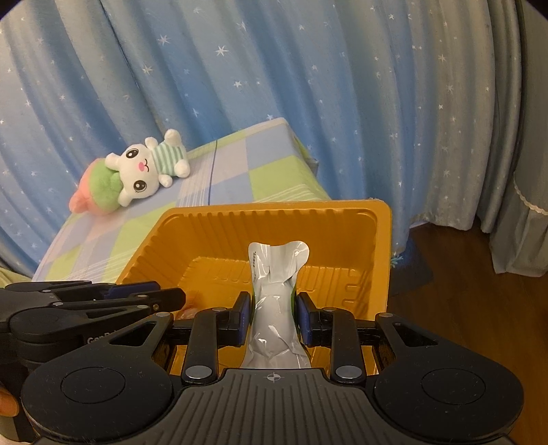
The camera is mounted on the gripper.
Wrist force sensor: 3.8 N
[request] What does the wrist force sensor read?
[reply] The wrist force sensor reads 3.8 N.
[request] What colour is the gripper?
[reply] Black.
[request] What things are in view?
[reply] A black gripper, a shiny wrapped item, an open box, a plush toy, a checked cloth and a curtain are in view.
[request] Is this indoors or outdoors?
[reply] Indoors
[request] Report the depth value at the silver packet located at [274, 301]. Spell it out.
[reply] Thirteen centimetres.
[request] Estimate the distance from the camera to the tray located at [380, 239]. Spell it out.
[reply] Eighteen centimetres.
